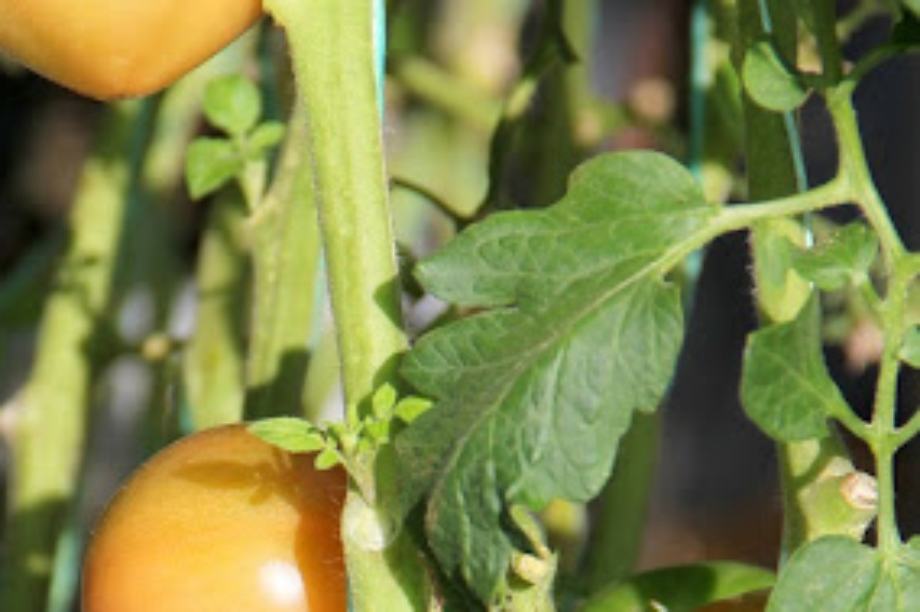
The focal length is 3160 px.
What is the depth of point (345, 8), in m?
0.515
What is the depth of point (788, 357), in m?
0.507
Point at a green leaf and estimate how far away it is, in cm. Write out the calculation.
Position in the image: (545, 354)
Opposite edges: (438, 558), (655, 153)
Apparent size = √((655 − 438)² + (558 − 153)²) = 459 px
Actual size ≈ 7.2 cm
Depth = focal length × actual size / apparent size = 3160 × 7.2 / 459 = 49.6 cm
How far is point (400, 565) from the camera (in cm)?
51.3
